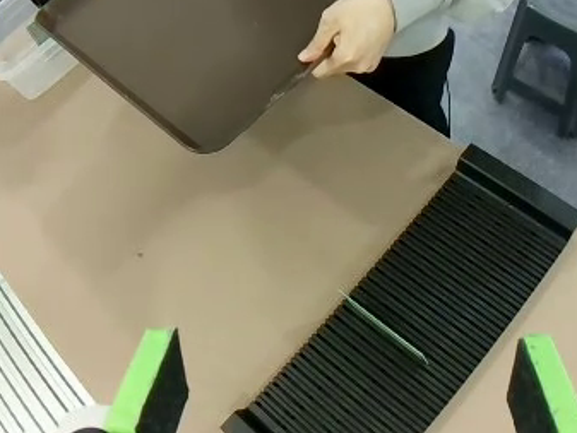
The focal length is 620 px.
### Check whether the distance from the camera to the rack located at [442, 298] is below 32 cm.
No.

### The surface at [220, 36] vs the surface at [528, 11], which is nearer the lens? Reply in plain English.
That would be the surface at [220, 36].

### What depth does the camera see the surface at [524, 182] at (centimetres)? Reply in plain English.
Estimated at 73.7 cm.

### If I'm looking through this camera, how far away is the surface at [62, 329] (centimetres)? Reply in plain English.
Roughly 83.1 cm.

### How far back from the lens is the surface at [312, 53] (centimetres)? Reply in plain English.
65.5 cm or so.

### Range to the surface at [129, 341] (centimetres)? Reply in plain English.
Its depth is about 80.2 cm.

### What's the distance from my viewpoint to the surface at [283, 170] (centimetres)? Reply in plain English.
Maybe 86.6 cm.

